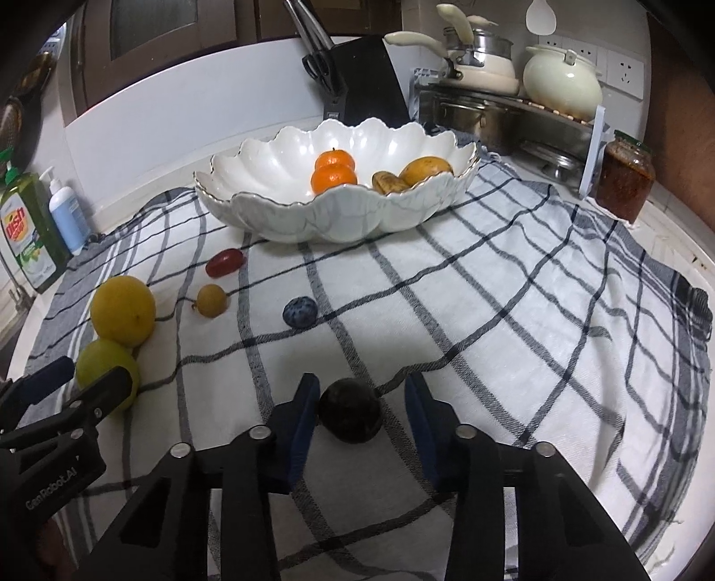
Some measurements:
Prompt: How far off is the red grape located at (224, 262) from the dark round fruit located at (349, 410)? In m, please. Tell me briefly.
Response: ~0.162 metres

Prompt: Where along the depth axis is the small tan fruit located at (210, 301), counting from the camera? In m, please. Tell me briefly.
Response: It's 0.168 metres away.

Prompt: Please tell me the depth of the dark round fruit located at (349, 410) as seen from the camera. In m, please. Tell me briefly.
Response: The depth is 0.110 metres.

Prompt: Need depth of pixel (245, 203) from the camera. In m, please. Tell me briefly.
Response: It's roughly 0.151 metres from the lens.

Prompt: In three-dimensional space, how far apart are the knife block located at (361, 85) and the blue-grey berry located at (299, 312)? In m, please. Tell me briefly.
Response: Close to 0.429 metres.

Prompt: Determine the distance from the white scalloped bowl located at (268, 215) to the small tan fruit located at (210, 301). In m, please. Tell me briefly.
Response: 0.070 metres or so.

Prompt: From the viewpoint of this shot, is the blue-grey berry located at (299, 312) under 0.3 metres away?
Response: Yep.

Prompt: If you measured from the camera, would the red grape located at (224, 262) or the knife block located at (361, 85) be closer? Tell me briefly.
Response: The red grape, it seems.

